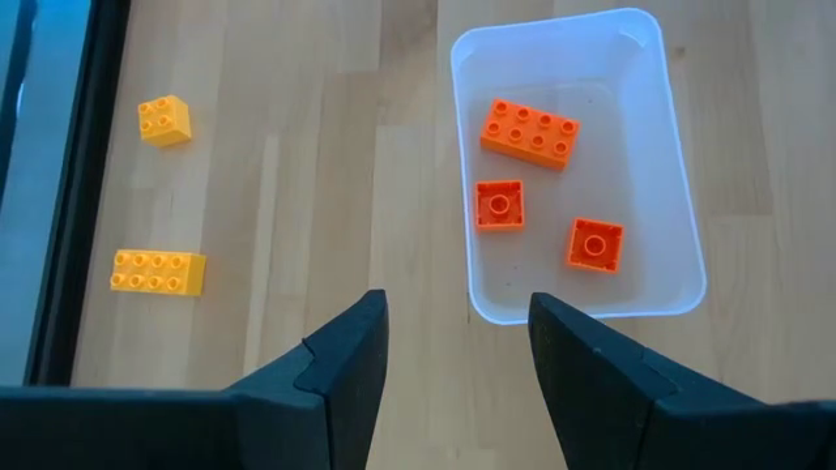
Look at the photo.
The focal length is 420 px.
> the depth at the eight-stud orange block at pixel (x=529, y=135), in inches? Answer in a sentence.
From the viewpoint of this photo, the eight-stud orange block at pixel (x=529, y=135) is 11.9 in away.
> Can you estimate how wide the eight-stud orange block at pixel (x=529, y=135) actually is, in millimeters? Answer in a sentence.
Edge to edge, the eight-stud orange block at pixel (x=529, y=135) spans 36 mm.
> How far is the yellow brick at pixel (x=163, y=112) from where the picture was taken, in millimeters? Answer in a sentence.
The yellow brick at pixel (x=163, y=112) has a depth from the camera of 347 mm.
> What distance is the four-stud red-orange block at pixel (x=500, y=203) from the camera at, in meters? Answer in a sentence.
Along the camera's viewing axis, the four-stud red-orange block at pixel (x=500, y=203) is 0.302 m out.
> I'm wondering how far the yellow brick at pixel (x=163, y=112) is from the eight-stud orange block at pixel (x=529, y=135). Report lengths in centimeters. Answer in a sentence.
The real-world distance between the eight-stud orange block at pixel (x=529, y=135) and the yellow brick at pixel (x=163, y=112) is approximately 29.6 cm.
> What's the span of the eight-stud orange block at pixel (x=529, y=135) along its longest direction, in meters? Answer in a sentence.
Physically, the eight-stud orange block at pixel (x=529, y=135) is about 0.064 m in length.
